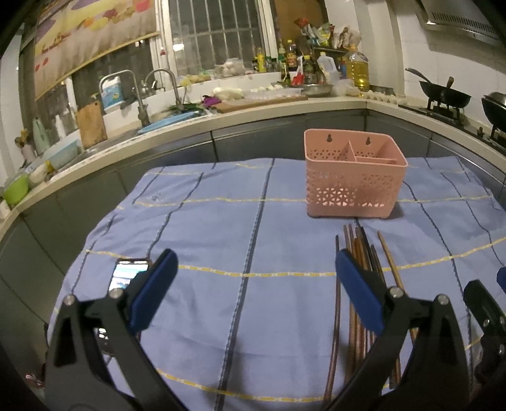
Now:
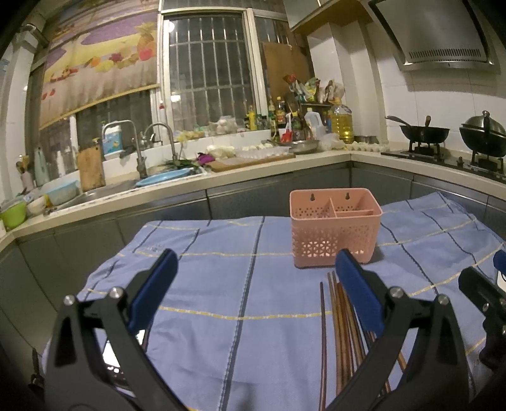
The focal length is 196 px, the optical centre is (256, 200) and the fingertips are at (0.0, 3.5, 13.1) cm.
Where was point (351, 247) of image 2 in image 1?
[372, 198]
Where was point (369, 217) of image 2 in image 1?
[393, 166]
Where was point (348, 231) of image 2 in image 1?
[369, 179]
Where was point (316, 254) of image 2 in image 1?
[332, 203]
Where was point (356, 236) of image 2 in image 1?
[378, 186]
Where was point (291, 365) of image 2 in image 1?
[300, 335]
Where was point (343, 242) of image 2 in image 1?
[363, 192]
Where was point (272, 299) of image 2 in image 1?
[282, 253]
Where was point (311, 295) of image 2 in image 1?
[325, 250]
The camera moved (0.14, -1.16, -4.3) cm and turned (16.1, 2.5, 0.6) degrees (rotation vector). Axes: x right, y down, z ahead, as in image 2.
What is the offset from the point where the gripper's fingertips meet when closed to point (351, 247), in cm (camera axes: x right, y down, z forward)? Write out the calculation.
Same point in image 1: (372, 198)
Lens distortion: too large to triangulate
Estimated depth ≈ 31.0 cm
Right of the camera ≈ 16.9 cm
Down from the camera ≈ 8.3 cm
From the fingertips = (right, down, depth) - fingertips = (16.9, 8.3, 31.0) - (0.0, 3.5, 13.1) = (16.9, 4.8, 17.9) cm
Is that point where the fingertips would close? no
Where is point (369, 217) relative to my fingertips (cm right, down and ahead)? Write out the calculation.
Same point in image 1: (393, 166)
Lens distortion: too large to triangulate
Estimated depth ≈ 28.3 cm
Right of the camera ≈ 18.7 cm
Down from the camera ≈ 2.8 cm
From the fingertips = (right, down, depth) - fingertips = (18.7, 2.8, 28.3) - (0.0, 3.5, 13.1) = (18.7, -0.7, 15.2) cm
Is that point where the fingertips would close? no
